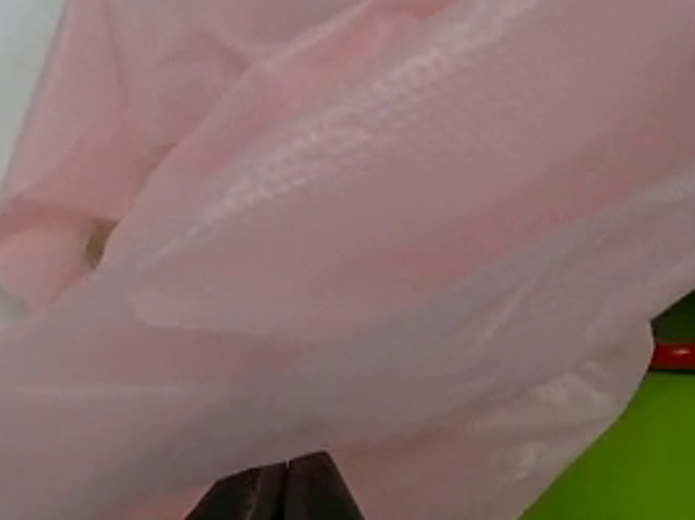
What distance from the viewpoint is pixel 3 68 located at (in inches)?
10.02

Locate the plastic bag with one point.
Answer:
[545,105]

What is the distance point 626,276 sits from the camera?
0.116m

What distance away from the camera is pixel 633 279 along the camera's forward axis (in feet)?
0.380

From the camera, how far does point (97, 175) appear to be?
207 mm
